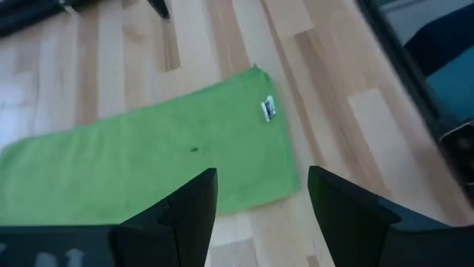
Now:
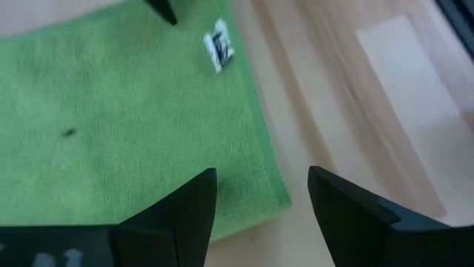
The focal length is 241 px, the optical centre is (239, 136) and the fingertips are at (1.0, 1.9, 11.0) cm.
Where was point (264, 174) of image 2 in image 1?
[287, 172]
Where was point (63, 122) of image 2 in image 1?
[191, 144]
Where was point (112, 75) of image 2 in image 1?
[215, 121]
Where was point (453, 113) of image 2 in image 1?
[404, 145]
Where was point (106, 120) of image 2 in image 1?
[212, 144]
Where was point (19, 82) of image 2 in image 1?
[171, 123]
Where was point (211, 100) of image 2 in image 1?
[264, 135]
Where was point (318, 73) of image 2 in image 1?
[323, 121]
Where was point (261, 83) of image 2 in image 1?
[290, 127]
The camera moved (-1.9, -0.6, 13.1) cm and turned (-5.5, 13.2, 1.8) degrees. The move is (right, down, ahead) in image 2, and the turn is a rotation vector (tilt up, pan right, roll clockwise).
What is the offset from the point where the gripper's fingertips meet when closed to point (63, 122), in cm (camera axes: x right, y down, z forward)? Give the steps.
Same point in image 1: (191, 144)
Lens distortion: small
Without the rotation = (191, 144) rotated by (5.5, -13.2, -1.8) degrees = (129, 123)
Shift in x = 129 - 63 = 66 px
Pixels from centre = 129 - 239 = -110 px
Depth = (focal length × move right - pixels from centre × move ahead) / shift = (241 × (-1.9) - (-110) × 13.1) / 66 = (-457.9 - (-1441)) / 66 = 983.1 / 66 = 14.9 cm
Right of the camera = (x - centre x) × depth / focal length = (63 - 239) × 14.9 / 241 = -10.9 cm
Down from the camera = (y - centre y) × depth / focal length = (122 - 136) × 14.9 / 241 = -0.9 cm
From the fingertips = (right, down, depth) - fingertips = (-10.9, -0.9, 14.9) - (1.0, 1.9, 11.0) = (-11.9, -2.8, 3.9) cm
Between the fingers? no
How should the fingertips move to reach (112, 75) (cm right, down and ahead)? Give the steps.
Same point in image 1: (215, 121)
Lens distortion: small
Without the rotation = (215, 121) rotated by (5.5, -13.2, -1.8) degrees = (155, 98)
Shift in x = 155 - 112 = 43 px
Pixels from centre = 155 - 239 = -84 px
Depth = (focal length × move right - pixels from centre × move ahead) / shift = (241 × (-1.9) - (-84) × 13.1) / 43 = (-457.9 - (-1100.4)) / 43 = 642.5 / 43 = 14.9 cm
Right of the camera = (x - centre x) × depth / focal length = (112 - 239) × 14.9 / 241 = -7.9 cm
Down from the camera = (y - centre y) × depth / focal length = (75 - 136) × 14.9 / 241 = -3.8 cm
From the fingertips = (right, down, depth) - fingertips = (-7.9, -3.8, 14.9) - (1.0, 1.9, 11.0) = (-8.9, -5.7, 3.9) cm
Between the fingers? no
